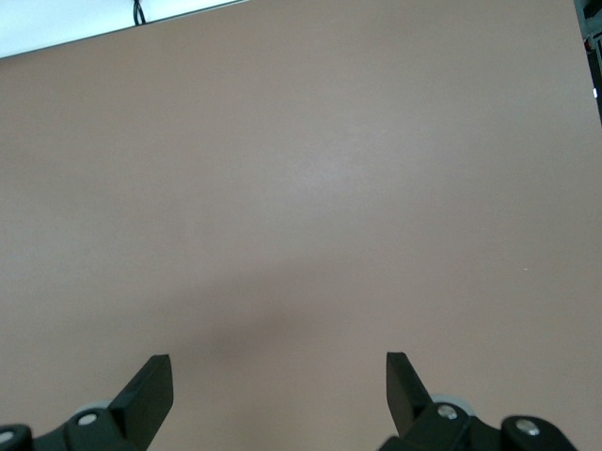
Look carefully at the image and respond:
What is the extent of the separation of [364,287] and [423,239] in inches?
5.37

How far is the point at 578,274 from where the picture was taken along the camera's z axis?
65.2cm

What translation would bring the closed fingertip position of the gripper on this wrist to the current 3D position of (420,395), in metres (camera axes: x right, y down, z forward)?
(0.048, -0.006, -0.049)

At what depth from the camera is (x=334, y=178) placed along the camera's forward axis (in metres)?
0.639

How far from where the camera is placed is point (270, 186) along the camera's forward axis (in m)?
0.638

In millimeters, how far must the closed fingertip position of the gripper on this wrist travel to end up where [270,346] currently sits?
511

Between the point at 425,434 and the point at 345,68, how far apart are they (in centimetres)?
63.2

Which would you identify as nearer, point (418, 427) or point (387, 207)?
point (418, 427)

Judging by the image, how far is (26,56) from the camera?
0.621m

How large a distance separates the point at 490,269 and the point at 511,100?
0.994 feet

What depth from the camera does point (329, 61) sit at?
631mm

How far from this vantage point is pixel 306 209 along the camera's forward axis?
2.102ft

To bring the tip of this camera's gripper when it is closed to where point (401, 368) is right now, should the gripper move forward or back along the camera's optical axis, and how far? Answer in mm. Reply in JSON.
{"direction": "back", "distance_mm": 33}

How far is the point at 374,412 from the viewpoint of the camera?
2.155ft

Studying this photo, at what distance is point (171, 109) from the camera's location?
630 mm

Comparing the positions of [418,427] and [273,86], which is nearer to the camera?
[418,427]

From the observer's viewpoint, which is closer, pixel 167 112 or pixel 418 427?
pixel 418 427

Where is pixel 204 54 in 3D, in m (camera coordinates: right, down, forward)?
(-0.171, -0.300, 0.627)

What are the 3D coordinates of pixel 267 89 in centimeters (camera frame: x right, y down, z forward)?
(-6.2, -23.9, 63.1)

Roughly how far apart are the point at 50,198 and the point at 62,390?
1.126 ft

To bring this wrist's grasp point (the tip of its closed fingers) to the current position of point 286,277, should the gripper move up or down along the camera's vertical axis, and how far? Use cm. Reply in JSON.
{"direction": "down", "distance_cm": 3.0}

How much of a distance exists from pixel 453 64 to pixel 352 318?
48.4cm

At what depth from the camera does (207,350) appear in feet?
2.124

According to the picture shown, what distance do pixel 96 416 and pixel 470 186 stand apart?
658 millimetres

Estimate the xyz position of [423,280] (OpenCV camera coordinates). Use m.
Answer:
(0.215, 0.096, 0.649)
